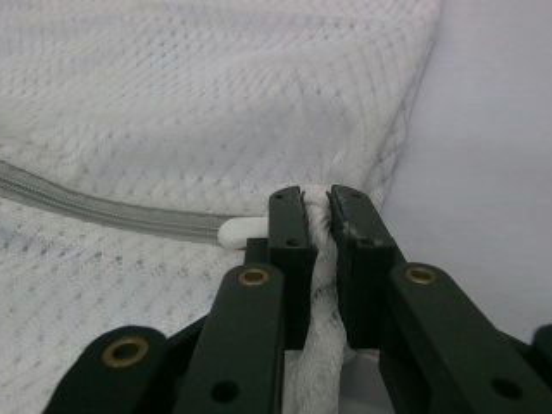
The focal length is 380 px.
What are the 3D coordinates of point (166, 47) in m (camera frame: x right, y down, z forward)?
(-0.054, -0.079, 0.187)

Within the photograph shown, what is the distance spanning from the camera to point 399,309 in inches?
2.64

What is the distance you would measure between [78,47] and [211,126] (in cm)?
10.6

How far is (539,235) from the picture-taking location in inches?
4.16

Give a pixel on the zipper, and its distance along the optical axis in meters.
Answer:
[66,200], 0.151 meters

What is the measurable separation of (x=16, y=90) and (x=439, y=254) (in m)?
0.211

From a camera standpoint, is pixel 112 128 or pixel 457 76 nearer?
pixel 457 76

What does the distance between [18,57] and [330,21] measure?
16.6 cm

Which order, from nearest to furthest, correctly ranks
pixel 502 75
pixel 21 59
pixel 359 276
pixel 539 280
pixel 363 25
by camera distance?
pixel 359 276 → pixel 539 280 → pixel 502 75 → pixel 363 25 → pixel 21 59

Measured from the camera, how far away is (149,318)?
113 mm

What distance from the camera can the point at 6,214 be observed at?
5.87 inches

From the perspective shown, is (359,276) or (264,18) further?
(264,18)

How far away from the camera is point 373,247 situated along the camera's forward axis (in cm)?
7.5

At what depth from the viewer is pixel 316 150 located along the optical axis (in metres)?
0.133

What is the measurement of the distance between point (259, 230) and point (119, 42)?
5.78 inches

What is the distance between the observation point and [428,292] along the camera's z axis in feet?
0.218

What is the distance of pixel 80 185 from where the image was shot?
0.509 feet

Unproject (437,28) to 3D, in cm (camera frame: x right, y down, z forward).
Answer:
(7.0, -7.8, 15.9)
